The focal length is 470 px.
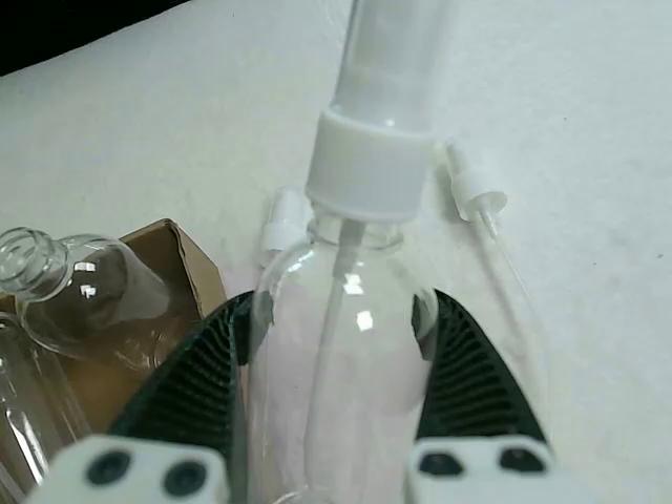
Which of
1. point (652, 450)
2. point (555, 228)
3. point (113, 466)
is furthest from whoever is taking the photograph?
point (555, 228)

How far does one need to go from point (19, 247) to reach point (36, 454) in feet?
0.453

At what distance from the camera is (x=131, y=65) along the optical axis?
1.202ft

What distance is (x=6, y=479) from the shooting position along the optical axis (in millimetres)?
220

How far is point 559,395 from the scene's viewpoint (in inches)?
7.91

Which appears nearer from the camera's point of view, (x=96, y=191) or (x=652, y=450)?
(x=652, y=450)

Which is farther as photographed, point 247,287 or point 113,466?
point 247,287

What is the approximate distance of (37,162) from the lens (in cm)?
33.3

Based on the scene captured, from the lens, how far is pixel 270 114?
315 millimetres

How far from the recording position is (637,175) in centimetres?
24.3

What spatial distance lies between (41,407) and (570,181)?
0.958 feet

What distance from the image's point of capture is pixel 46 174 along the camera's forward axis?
32.5cm

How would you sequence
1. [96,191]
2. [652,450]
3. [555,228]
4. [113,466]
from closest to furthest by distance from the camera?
[113,466]
[652,450]
[555,228]
[96,191]

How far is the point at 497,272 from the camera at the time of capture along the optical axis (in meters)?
0.232

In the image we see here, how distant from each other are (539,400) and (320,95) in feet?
0.740

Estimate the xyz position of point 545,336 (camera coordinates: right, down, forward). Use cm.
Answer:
(8.9, 3.8, 21.3)

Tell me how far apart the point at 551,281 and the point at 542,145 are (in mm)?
84

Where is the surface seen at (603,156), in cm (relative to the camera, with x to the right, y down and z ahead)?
(13.6, -5.1, 25.3)

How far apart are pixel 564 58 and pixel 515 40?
0.034m

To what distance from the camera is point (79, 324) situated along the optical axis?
0.533ft

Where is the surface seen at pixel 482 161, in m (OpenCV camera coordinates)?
(0.069, -0.046, 0.240)

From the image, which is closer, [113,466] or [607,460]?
[113,466]

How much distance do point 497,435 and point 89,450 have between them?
0.068 meters
